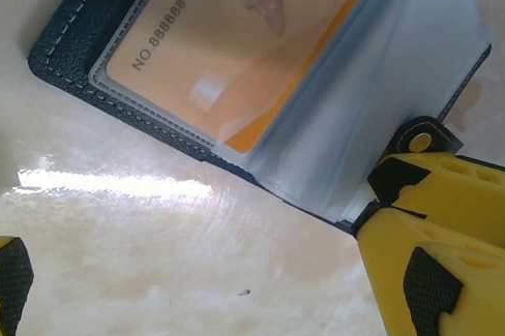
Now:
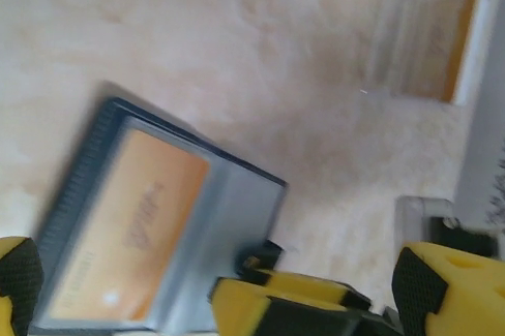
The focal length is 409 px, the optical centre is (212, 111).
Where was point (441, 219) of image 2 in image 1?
moved
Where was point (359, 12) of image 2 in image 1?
out of view
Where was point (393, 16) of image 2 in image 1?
out of view
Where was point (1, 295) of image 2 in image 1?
on the gripper
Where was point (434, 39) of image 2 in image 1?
out of view
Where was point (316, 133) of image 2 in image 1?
out of view
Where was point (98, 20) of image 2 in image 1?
out of view
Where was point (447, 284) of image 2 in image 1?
on the gripper
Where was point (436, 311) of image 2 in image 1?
on the gripper
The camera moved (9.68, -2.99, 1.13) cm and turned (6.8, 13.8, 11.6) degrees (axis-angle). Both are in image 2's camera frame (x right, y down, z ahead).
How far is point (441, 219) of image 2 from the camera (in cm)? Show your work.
Match in image 1: it moved, so can't triangulate
Estimated depth ≈ 19.2 cm
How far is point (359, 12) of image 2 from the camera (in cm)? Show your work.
Match in image 1: out of view, so can't triangulate
Estimated depth ≈ 31.5 cm
